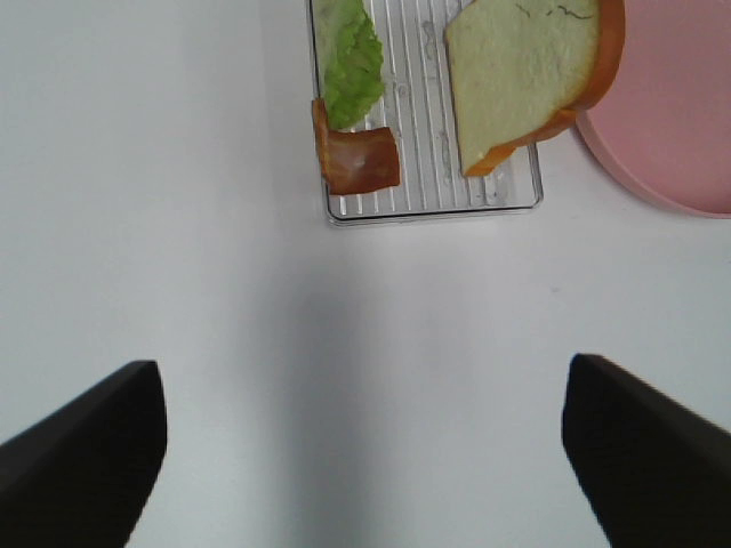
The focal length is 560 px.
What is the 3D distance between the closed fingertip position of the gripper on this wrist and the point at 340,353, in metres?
0.238

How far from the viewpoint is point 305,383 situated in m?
0.349

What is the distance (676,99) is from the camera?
426mm

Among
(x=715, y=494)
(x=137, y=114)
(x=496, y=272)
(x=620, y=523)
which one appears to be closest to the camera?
(x=715, y=494)

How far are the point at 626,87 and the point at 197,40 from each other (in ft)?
1.008

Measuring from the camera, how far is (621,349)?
15.37 inches

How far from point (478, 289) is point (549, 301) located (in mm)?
52

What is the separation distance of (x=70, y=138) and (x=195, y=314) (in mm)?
132

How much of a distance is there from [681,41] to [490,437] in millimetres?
331

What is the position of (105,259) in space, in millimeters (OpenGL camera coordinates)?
(-154, -6, -340)

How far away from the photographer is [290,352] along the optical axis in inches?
13.80

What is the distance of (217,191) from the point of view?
35.9 cm

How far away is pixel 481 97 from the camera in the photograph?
0.360 meters

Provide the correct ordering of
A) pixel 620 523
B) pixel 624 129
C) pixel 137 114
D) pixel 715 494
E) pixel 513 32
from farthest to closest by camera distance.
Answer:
pixel 624 129, pixel 137 114, pixel 513 32, pixel 620 523, pixel 715 494

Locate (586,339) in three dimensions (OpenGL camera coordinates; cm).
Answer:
(15.2, -6.2, -38.7)

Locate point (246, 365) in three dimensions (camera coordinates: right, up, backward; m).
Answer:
(-0.072, -0.071, -0.345)

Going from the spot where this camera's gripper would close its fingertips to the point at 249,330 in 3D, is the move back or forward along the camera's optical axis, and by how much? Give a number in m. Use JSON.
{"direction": "forward", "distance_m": 0.228}

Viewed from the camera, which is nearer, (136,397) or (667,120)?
(136,397)

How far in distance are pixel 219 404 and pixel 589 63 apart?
27.5cm

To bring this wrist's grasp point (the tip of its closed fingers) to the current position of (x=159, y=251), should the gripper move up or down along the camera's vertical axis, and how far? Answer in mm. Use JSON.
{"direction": "up", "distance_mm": 30}

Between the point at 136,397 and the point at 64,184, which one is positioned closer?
the point at 136,397

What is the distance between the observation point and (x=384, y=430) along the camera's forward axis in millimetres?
353

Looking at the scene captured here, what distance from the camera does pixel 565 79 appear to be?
29.0 cm

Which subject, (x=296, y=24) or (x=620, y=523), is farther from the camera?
(x=296, y=24)

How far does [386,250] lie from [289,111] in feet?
0.371

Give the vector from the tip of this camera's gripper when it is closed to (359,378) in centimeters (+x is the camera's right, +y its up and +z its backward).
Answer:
(-0.3, -5.0, -23.5)

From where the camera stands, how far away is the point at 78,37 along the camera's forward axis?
35.9 cm
